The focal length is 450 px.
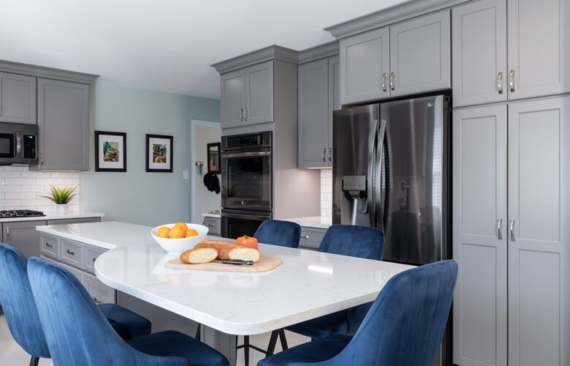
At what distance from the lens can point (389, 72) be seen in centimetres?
314

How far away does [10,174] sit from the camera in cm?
477

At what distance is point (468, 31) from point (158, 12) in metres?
2.07

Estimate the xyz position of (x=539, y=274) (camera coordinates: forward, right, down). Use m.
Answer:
(2.46, 1.40, 0.51)

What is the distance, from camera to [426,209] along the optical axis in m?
2.83

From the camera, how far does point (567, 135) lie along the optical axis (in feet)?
7.74

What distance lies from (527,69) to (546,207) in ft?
2.52

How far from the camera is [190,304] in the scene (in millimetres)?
1189

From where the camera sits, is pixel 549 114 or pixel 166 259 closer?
pixel 166 259

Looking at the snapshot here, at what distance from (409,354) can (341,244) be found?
44.7 inches

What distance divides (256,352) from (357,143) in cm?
164

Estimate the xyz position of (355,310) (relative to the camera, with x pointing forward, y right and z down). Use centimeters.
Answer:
(193, 30, 55)

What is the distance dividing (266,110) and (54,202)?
268 centimetres

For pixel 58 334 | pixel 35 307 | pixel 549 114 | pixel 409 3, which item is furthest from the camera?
pixel 409 3

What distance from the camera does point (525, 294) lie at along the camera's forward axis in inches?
98.5

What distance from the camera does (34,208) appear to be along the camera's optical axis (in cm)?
492

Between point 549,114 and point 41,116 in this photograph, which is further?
point 41,116

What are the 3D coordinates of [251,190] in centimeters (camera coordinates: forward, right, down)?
(432, -33, 7)

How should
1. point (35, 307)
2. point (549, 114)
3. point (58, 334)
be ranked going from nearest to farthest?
1. point (58, 334)
2. point (35, 307)
3. point (549, 114)

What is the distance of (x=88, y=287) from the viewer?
111 inches

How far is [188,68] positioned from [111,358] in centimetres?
395

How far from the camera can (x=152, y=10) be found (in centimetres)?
313

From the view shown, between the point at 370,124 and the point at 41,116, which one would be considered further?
the point at 41,116
